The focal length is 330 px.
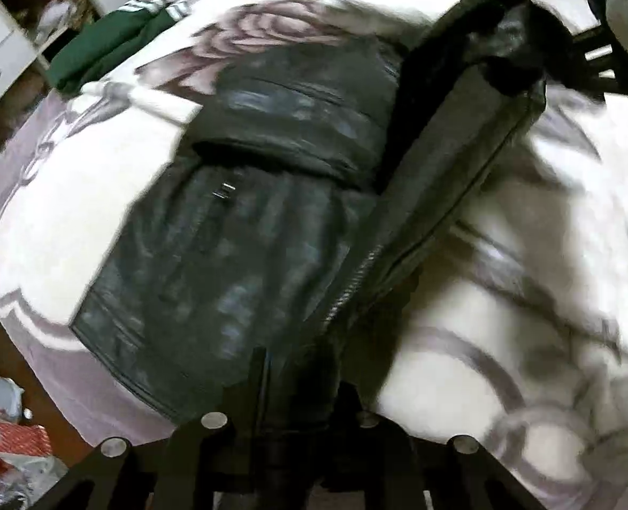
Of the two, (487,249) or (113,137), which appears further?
(113,137)

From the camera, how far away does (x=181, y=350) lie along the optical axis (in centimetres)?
23.8

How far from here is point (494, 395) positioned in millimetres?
203

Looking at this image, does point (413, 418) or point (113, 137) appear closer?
point (413, 418)

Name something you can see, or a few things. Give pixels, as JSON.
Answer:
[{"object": "floral blanket", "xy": [565, 281]}, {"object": "black leather jacket", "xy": [239, 239]}, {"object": "red box", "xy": [14, 442]}]

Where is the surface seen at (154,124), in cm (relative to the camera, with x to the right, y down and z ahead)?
(-19.6, -16.7, 35.8)

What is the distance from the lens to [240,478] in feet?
0.199

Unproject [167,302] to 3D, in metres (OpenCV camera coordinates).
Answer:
(-0.123, 0.040, 0.257)

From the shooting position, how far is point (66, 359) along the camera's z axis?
26.3 cm

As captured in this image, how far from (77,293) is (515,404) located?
417 millimetres

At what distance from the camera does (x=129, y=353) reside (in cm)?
23.7

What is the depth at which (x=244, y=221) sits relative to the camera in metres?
0.278

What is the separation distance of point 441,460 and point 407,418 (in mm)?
157

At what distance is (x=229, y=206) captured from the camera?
0.938 feet

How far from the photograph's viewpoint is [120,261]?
0.280m

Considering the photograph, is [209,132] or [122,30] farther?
[122,30]

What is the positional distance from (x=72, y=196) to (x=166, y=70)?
234mm

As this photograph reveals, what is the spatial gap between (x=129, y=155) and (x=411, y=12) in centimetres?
37.6
